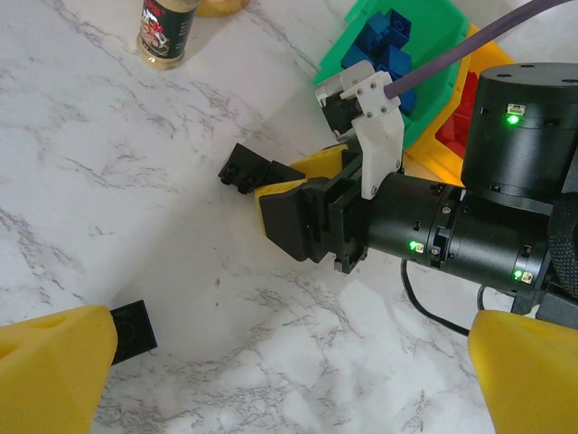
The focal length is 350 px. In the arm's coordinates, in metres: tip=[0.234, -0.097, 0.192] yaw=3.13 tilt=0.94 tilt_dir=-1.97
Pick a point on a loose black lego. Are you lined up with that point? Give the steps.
Loose black lego: pixel (134, 331)
Going straight down, the gripper lands at: (172, 329)
Gap right in the picture ≈ -0.027 m
Gap up in the picture ≈ -0.002 m
Picture right, in the arm's axes = (cos(yaw), sin(yaw)) = (cos(3.13), sin(3.13)) = (-1.000, 0.012)
Picture up, in the arm's axes = (-sin(yaw), cos(yaw)) = (-0.012, -1.000)
Move = gap right × picture right + gap up × picture up = -0.027 × (-1.000, 0.012) + (-0.002) × (-0.012, -1.000) = (0.027, 0.002) m
New position = tip + move = (0.234, -0.097) + (0.027, 0.002) = (0.261, -0.095) m
Distance to move = √(0.027² + 0.002²) = 0.027 m
Lined up (within 0.02 m)? 0.027 ≥ 0.02, so no
